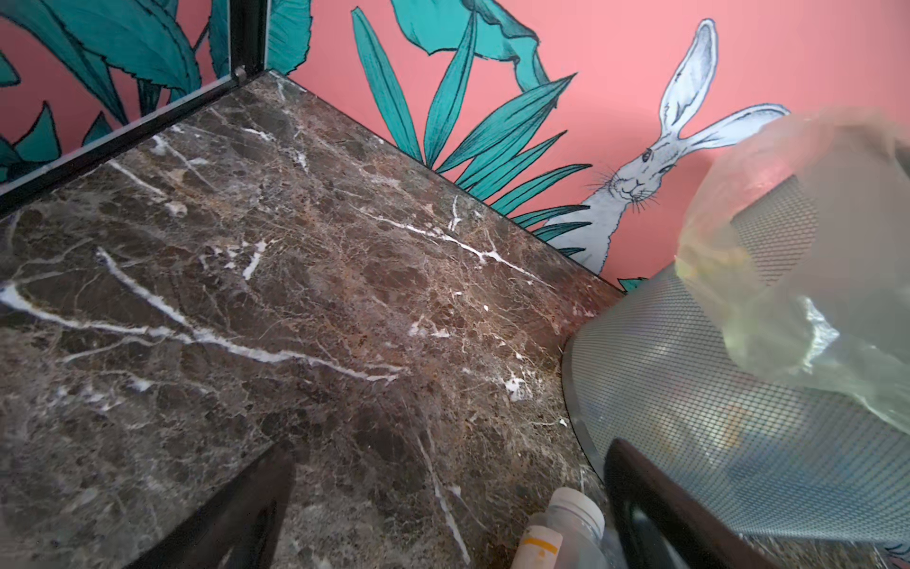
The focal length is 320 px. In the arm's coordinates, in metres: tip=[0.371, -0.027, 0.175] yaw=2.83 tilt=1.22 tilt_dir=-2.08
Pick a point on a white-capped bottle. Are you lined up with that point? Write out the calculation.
White-capped bottle: pixel (564, 534)
Spot straight below the gripper: (322, 515)
Gap right in the picture ~ 0.151 m
Gap up in the picture ~ -0.009 m
Picture right, in the arm's axes = (cos(yaw), sin(yaw)) = (cos(2.83), sin(2.83)) = (-0.952, 0.307)
Picture up, in the arm's axes = (-sin(yaw), cos(yaw)) = (-0.307, -0.952)
Move = gap right * picture right + gap up * picture up = 0.151 * (-0.952, 0.307) + (-0.009) * (-0.307, -0.952) = (-0.141, 0.055) m
Goal = tip + move = (0.371, -0.027) + (-0.141, 0.055) = (0.230, 0.028) m
Distance to move = sqrt((-0.141)**2 + 0.055**2) = 0.151 m
Lined up (within 0.02 m)? 0.151 >= 0.02, so no
